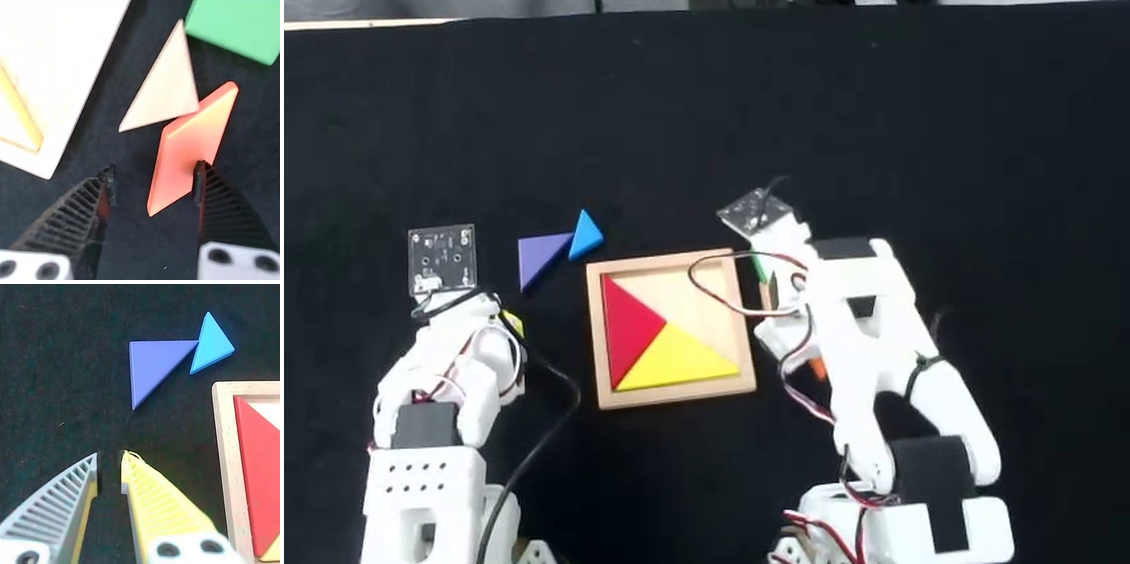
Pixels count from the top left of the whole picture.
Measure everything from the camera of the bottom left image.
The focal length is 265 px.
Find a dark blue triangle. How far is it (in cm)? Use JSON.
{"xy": [154, 367], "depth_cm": 17.5}
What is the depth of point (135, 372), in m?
0.175
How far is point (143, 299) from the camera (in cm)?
19.8
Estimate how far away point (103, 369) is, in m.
0.184
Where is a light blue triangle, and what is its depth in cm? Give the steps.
Location: (212, 344)
Edge pixels: (198, 343), (233, 351)
Size in the image = √((233 − 198)² + (351 − 343)²) = 36 px
Physical size ≈ 2.4 cm
Distance from the camera = focal length × physical size ÷ size in the image = 265 × 2.4 ÷ 36 = 17.7 cm
